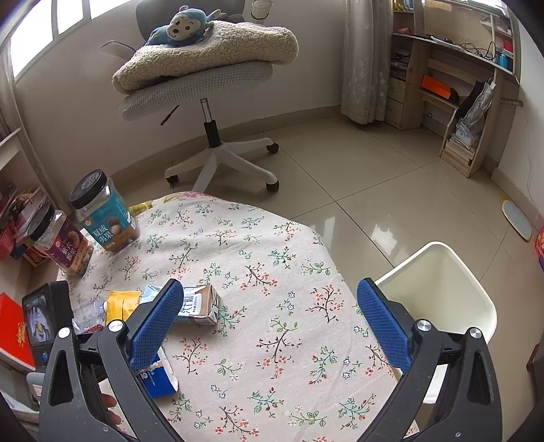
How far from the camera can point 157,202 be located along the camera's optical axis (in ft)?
1.50

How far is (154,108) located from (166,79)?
0.319 feet

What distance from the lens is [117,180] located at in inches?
41.73

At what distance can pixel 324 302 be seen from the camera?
273 mm

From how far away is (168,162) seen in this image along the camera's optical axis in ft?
3.78

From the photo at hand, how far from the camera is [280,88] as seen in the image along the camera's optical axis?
1.14 m

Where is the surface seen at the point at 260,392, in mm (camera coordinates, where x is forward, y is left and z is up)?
(198, 14, -209)

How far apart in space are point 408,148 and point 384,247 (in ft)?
2.65

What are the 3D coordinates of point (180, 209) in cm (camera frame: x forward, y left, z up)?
(43.4, 19.9, 2.5)

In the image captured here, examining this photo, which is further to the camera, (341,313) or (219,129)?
(219,129)

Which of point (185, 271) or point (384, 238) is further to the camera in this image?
point (384, 238)

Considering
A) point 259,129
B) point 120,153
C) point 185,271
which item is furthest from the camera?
point 259,129

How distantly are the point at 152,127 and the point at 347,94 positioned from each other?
1186 millimetres

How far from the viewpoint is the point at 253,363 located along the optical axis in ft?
0.74

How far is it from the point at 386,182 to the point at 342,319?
30.51 inches

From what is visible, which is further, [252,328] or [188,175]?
[188,175]

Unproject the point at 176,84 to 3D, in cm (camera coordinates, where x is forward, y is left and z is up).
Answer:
(44.1, 25.3, 36.3)

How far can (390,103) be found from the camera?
3.784ft

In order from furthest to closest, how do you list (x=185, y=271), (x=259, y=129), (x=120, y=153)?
(x=259, y=129)
(x=120, y=153)
(x=185, y=271)

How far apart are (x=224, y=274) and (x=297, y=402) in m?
0.22

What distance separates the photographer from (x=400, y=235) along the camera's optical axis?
2.123 feet

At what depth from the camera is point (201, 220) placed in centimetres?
41.7

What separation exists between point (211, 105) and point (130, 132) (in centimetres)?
49.0
